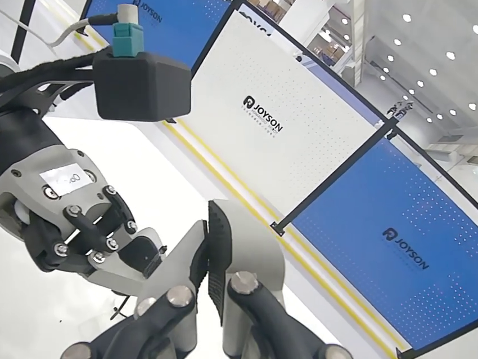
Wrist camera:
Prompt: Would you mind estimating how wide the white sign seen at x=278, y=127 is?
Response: 2.8 feet

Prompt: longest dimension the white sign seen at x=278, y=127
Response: 4.0 feet

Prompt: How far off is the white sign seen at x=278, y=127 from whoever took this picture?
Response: 6.3 feet

